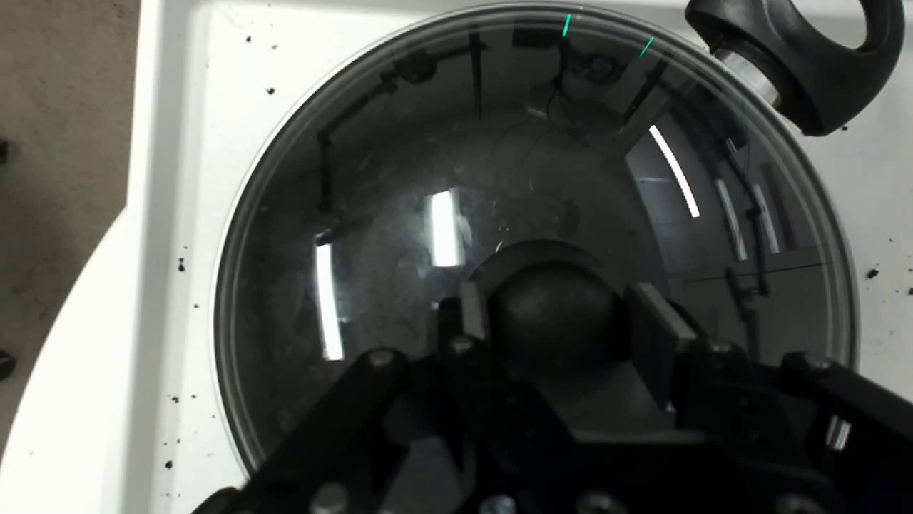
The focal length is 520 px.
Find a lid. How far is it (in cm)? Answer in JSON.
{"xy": [533, 130], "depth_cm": 22.3}
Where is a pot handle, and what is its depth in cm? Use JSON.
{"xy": [825, 76], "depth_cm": 20.6}
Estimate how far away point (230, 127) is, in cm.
31.0
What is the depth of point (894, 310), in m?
0.313
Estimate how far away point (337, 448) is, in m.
0.091
